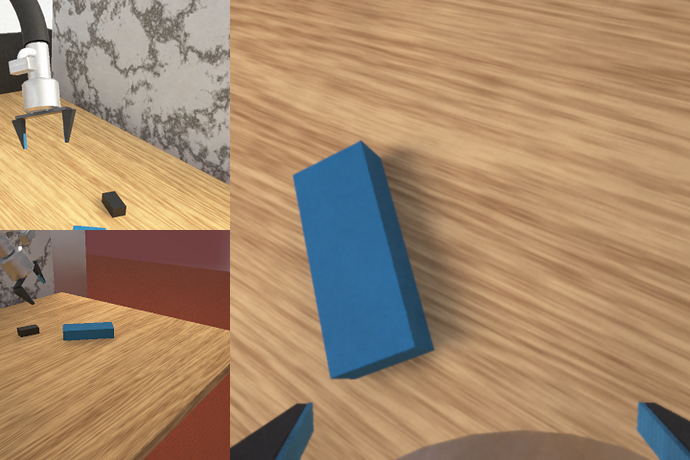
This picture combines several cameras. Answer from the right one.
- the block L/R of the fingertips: Left
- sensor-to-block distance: 12.2 inches
